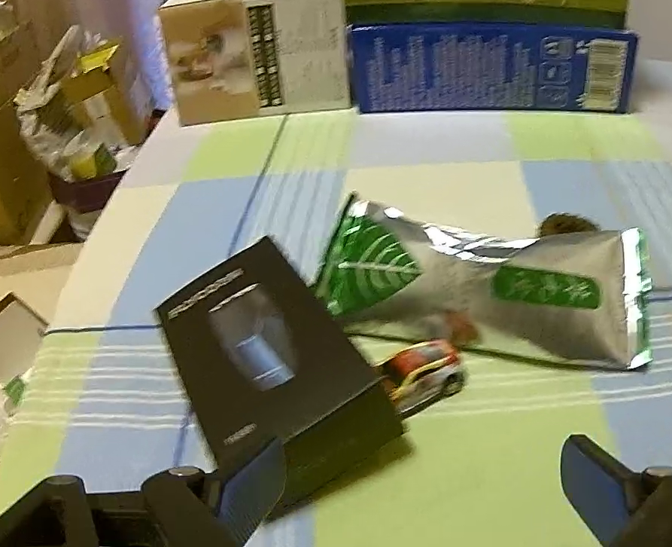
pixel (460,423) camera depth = 265 millimeters
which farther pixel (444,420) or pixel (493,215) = pixel (493,215)
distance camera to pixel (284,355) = 244 millimeters
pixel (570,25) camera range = 462 millimeters
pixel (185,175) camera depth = 487 millimeters
